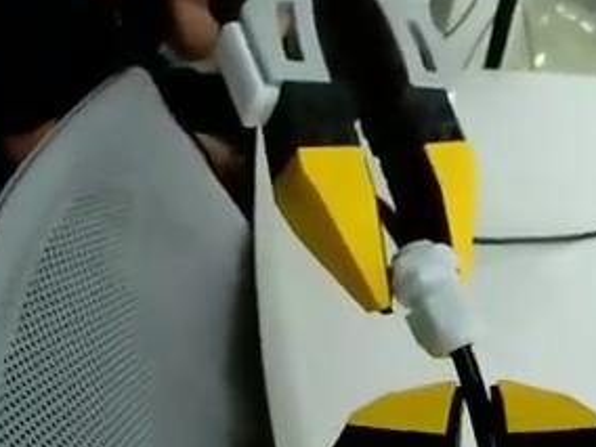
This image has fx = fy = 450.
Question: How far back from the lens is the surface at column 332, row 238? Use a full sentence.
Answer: The estimated depth of the surface at column 332, row 238 from the camera is 0.123 metres.

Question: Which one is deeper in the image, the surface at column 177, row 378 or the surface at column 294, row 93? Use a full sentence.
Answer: Of the surface at column 294, row 93 and the surface at column 177, row 378, the camera is farther from the surface at column 177, row 378.

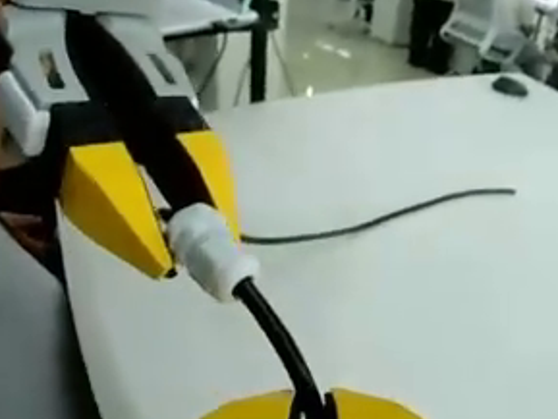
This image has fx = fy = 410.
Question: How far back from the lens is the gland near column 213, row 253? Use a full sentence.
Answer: The estimated depth of the gland near column 213, row 253 from the camera is 0.119 metres.

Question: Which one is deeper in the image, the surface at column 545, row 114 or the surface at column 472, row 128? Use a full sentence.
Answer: Of the surface at column 472, row 128 and the surface at column 545, row 114, the camera is farther from the surface at column 545, row 114.

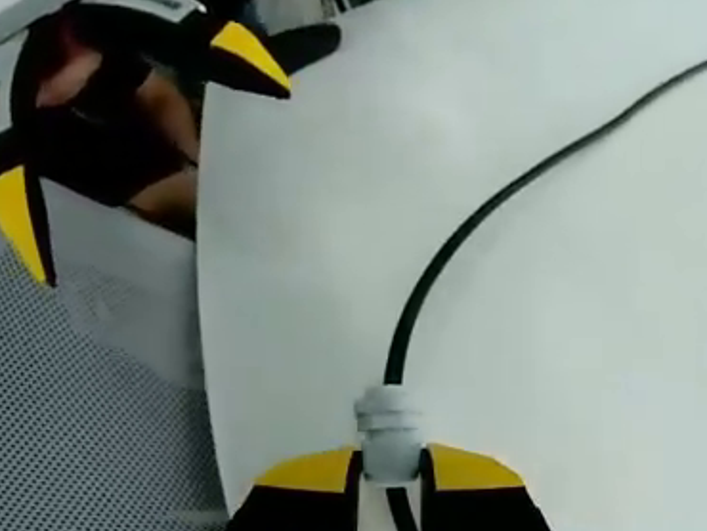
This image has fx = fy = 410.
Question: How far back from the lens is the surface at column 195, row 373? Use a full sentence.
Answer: The estimated depth of the surface at column 195, row 373 from the camera is 0.249 metres.

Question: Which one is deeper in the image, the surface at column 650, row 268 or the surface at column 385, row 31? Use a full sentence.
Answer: Of the surface at column 385, row 31 and the surface at column 650, row 268, the camera is farther from the surface at column 385, row 31.

